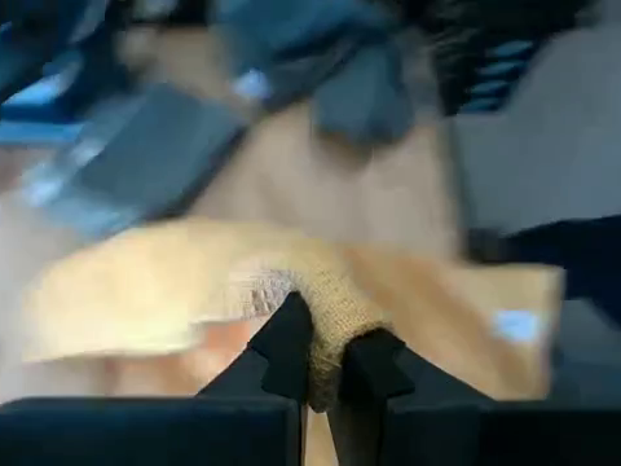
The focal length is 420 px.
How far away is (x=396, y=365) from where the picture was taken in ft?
0.22

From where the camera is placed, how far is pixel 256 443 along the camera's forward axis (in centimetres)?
3.5

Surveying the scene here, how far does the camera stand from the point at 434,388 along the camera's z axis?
6.1 centimetres

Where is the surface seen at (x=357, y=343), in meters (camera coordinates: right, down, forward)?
(0.008, 0.020, 0.076)

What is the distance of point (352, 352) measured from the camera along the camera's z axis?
0.240 feet

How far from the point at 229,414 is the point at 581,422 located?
0.096ft

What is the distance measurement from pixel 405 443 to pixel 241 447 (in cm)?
2.5

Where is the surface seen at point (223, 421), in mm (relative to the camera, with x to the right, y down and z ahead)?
(-7, 16, 34)

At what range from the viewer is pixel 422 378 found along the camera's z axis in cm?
6.4

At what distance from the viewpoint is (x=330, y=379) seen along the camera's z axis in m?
0.08

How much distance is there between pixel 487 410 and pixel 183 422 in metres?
0.03

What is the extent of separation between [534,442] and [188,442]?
0.097 feet

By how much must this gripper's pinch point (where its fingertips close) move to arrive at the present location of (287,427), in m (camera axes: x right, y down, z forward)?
(-0.002, -0.004, -0.075)

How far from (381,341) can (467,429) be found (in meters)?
0.04

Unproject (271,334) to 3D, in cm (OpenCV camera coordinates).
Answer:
(-0.7, 1.9, 7.8)

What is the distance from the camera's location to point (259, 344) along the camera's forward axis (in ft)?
0.24

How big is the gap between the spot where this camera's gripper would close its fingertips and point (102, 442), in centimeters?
7.8

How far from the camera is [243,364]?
0.07 meters

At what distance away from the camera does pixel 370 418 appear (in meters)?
0.06
